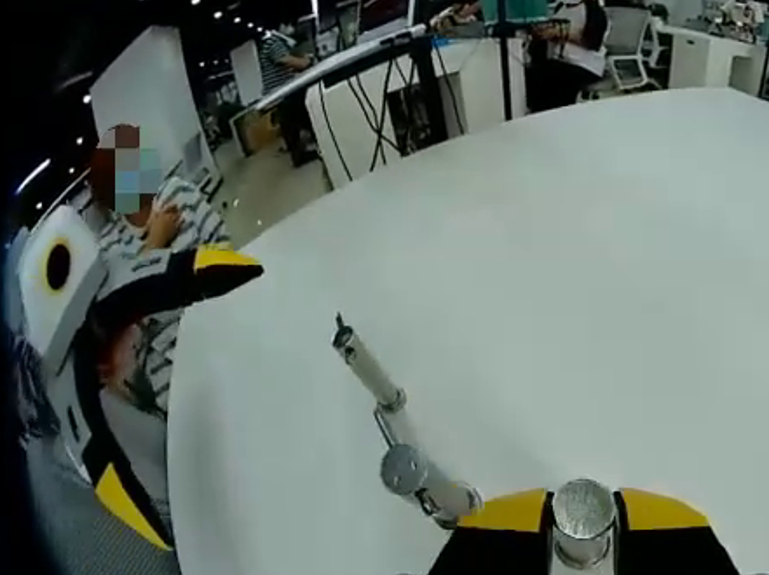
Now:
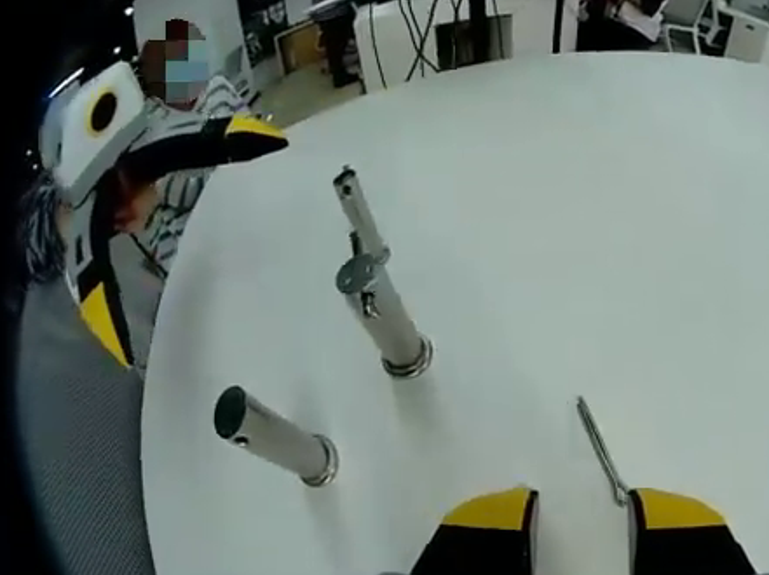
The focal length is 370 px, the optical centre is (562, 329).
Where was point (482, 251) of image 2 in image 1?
[495, 380]
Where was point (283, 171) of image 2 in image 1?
[262, 294]
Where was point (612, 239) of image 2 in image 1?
[623, 342]
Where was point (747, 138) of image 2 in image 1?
[724, 183]
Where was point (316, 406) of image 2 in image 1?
[368, 565]
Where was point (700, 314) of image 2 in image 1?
[721, 406]
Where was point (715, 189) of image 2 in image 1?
[708, 255]
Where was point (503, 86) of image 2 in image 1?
[470, 167]
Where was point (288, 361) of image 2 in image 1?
[324, 520]
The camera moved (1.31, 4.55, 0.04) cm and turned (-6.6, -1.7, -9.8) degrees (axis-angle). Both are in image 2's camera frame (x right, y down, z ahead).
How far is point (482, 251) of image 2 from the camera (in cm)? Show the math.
Match in image 1: (495, 380)
Lens distortion: small
Corrected for the turn = (495, 380) rotated by (6.6, 1.7, 9.8) degrees = (503, 326)
Parallax in y = 326 - 251 = 75 px
Pixels from centre = 326 - 329 = -3 px
Depth = (focal length * move down - pixels from centre * move ahead) / parallax = (370 * 4.55 - (-3) * 0.04) / 75 = (1683.5 - (-0.12)) / 75 = 1683.62 / 75 = 22.4 cm
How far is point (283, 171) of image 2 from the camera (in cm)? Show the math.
Match in image 1: (262, 294)
Lens distortion: too large to triangulate
Estimated depth ~ 27.5 cm
